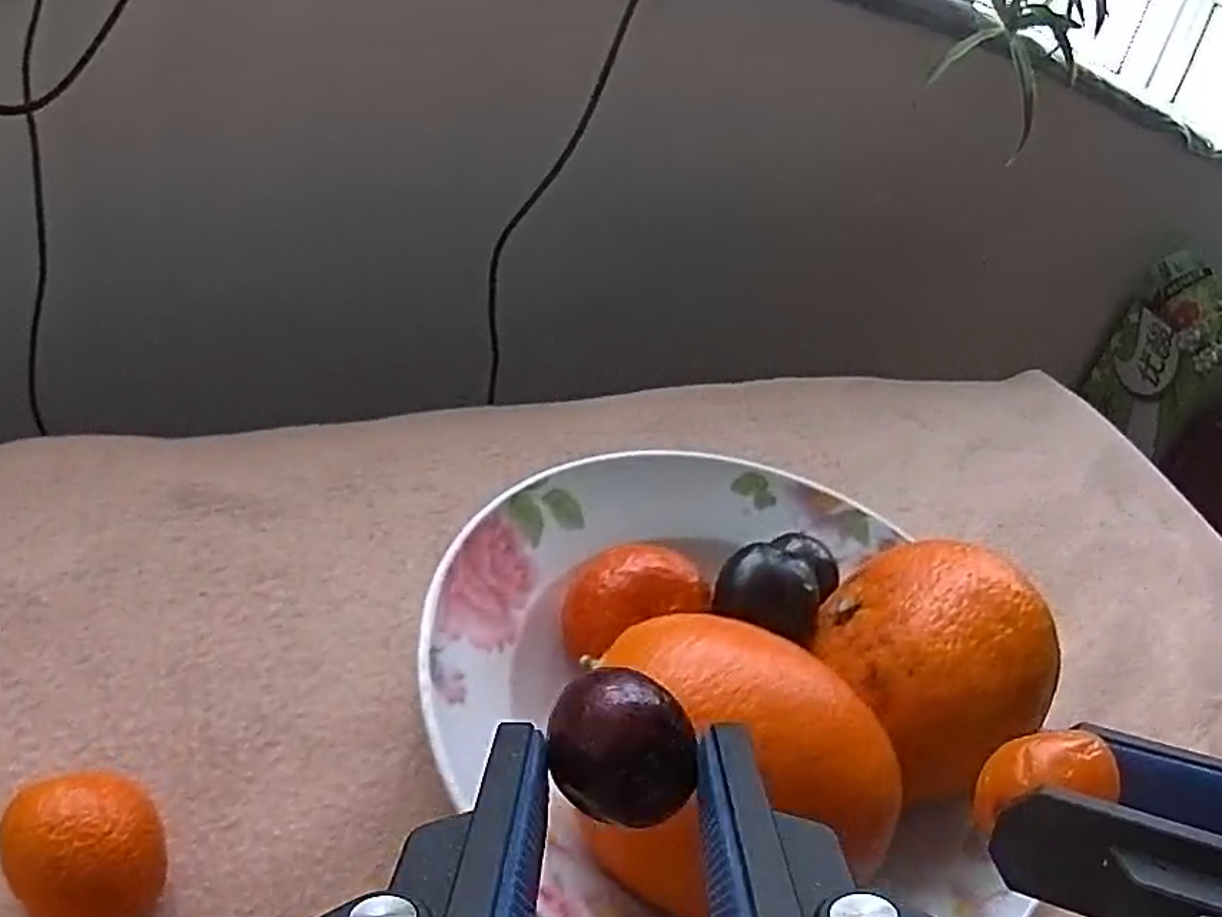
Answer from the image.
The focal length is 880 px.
depth from camera, the dark purple plum vs the floral plate @ x=480, y=575: closer
the on-screen vertical direction for getting the dark purple plum to the floral plate @ x=480, y=575 is up
In this photo, the way the loose mandarin must go, left or right, to reach the dark purple plum is right.
